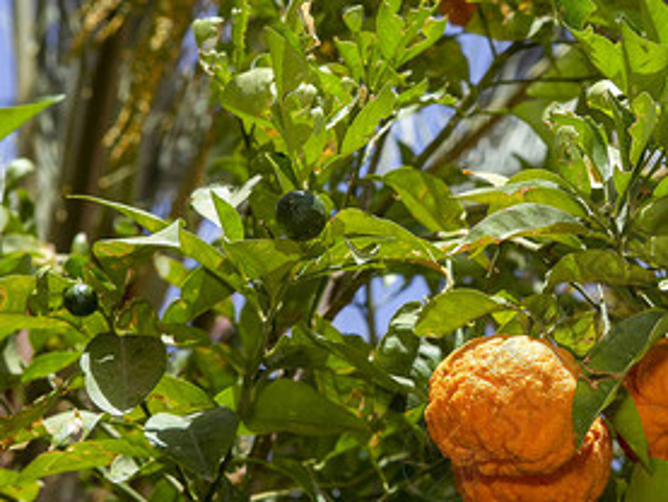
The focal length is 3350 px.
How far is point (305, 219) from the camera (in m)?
1.588
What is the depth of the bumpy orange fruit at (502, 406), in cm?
152.9
